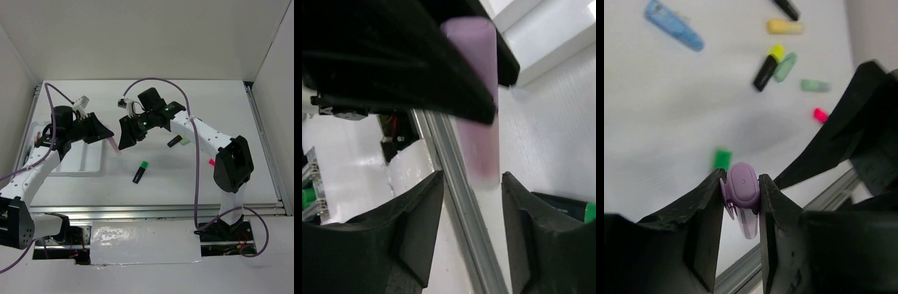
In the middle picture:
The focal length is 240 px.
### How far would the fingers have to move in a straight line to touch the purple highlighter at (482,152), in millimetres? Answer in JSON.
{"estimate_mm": 34}

